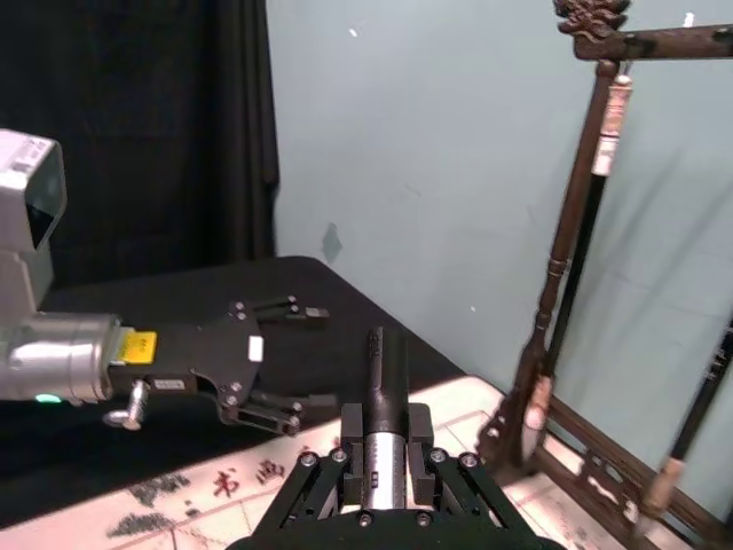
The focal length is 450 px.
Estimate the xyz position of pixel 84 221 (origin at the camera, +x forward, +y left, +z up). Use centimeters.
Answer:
(77.6, 48.4, 9.3)

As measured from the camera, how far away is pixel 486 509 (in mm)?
128

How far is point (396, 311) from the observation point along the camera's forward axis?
63.7 centimetres

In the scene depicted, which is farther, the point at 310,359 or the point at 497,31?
the point at 310,359

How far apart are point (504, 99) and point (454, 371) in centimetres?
29.7

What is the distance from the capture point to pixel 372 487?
0.145 m

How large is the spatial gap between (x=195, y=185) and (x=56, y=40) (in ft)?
0.988

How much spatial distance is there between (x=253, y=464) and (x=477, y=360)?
0.270 metres

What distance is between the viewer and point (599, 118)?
0.257m

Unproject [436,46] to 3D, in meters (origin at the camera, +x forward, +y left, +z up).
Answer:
(0.491, -0.080, 0.250)

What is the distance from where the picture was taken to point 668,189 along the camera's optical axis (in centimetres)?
32.5

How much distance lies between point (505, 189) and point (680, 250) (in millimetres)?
166

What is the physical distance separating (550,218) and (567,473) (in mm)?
216

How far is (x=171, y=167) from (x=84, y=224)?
0.587ft

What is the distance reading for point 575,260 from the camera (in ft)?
0.874

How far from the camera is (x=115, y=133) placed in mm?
762

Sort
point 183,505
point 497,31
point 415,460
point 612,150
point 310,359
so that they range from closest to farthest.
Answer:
1. point 415,460
2. point 612,150
3. point 183,505
4. point 497,31
5. point 310,359

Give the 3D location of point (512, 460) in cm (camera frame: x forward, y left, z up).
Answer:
(36.0, -12.0, -14.8)

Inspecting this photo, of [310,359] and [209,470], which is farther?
[310,359]

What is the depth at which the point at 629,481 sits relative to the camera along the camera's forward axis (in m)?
0.271

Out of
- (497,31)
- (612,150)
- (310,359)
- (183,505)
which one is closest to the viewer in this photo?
(612,150)

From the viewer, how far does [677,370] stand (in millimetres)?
341

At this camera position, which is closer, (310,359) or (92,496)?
(92,496)
